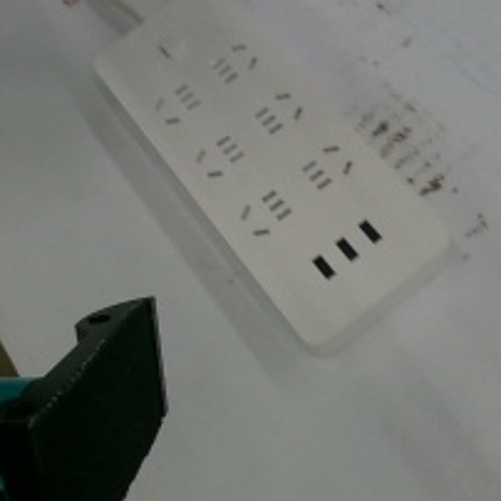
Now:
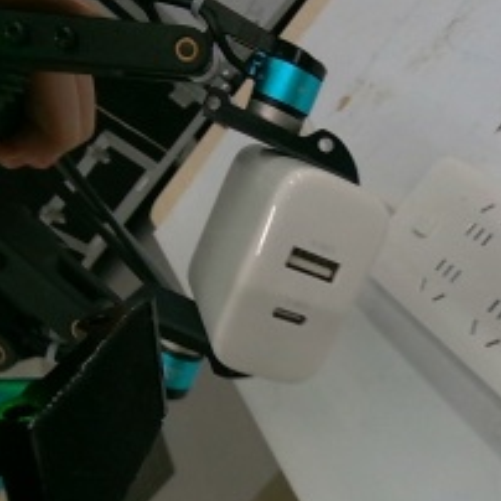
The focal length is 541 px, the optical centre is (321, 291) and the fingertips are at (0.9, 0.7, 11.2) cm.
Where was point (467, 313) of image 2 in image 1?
[197, 143]
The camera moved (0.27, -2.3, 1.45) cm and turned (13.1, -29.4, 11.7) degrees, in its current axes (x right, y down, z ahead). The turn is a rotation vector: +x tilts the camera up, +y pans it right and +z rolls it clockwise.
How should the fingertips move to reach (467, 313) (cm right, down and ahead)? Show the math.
Same point in image 1: (197, 143)
Lens distortion: small
Without the rotation = (197, 143) rotated by (-13.1, 29.4, -11.7) degrees = (465, 270)
Disparity in y = 270 - 313 = -43 px
Pixels from centre = 270 - 291 = -21 px
Depth = (focal length · move down - pixels from centre · move ahead) / disparity = (541 · (-2.3) - (-21) · 1.45) / (-43) = (-1244.3 - (-30.45)) / (-43) = -1213.85 / (-43) = 28.2 cm
Right of the camera = (x - centre x) · depth / focal length = (467 - 321) · 28.2 / 541 = 7.6 cm
Down from the camera = (y - centre y) · depth / focal length = (313 - 291) · 28.2 / 541 = 1.1 cm
Offset = (right, down, depth) - fingertips = (7.6, 1.1, 28.2) - (0.9, 0.7, 11.2) = (6.7, 0.4, 17.0) cm
Would the fingertips close on that exact spot? no
